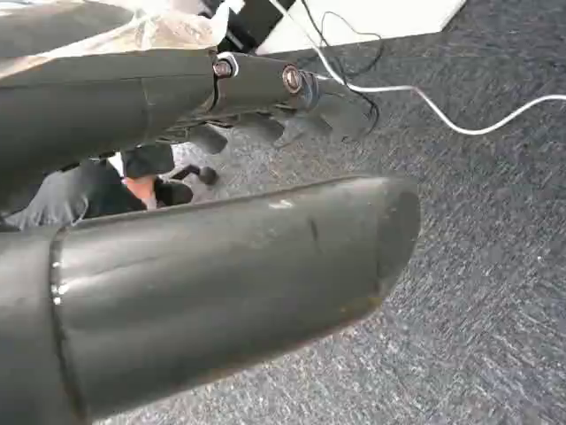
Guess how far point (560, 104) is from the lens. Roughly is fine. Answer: 0.70 meters
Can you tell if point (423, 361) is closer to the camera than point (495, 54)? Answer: Yes
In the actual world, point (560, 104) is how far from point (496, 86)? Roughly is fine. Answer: 0.13 meters
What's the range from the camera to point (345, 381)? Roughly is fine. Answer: 0.66 meters
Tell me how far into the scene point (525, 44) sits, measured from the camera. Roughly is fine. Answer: 0.80 meters
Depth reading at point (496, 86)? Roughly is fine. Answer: 0.79 meters
